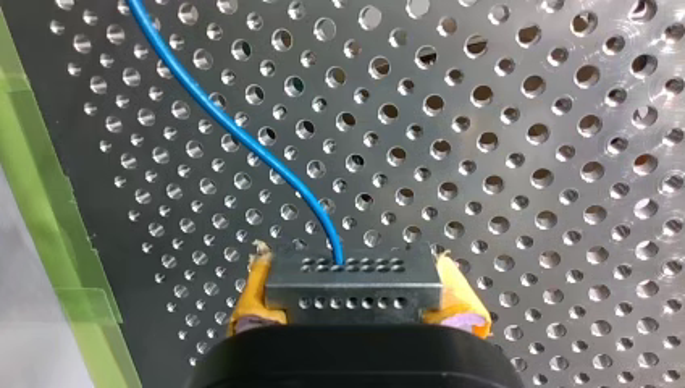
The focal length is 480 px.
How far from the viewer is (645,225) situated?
21.1 cm

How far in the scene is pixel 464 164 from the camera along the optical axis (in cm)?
22.1

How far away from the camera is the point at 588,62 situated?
19.1cm

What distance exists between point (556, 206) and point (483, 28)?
83 mm

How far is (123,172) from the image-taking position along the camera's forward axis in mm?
260

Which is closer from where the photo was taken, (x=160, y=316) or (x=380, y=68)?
(x=380, y=68)

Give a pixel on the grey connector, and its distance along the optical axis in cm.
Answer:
(356, 283), 11.1 cm

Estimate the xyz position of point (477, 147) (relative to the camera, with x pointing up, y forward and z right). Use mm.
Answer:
(26, 214, 58)

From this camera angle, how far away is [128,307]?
29.9 centimetres

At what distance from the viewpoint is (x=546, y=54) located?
7.61 inches

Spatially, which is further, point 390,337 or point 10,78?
point 10,78

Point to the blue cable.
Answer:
(267, 162)

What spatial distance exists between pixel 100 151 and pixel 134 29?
0.225 ft

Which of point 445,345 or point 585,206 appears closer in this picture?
point 445,345

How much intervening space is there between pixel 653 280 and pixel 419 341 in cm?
18.8

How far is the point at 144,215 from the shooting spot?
0.27m

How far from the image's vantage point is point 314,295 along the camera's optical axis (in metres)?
0.11

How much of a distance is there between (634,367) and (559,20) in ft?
0.56

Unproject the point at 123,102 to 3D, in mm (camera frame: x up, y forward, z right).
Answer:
(53, 246, -111)
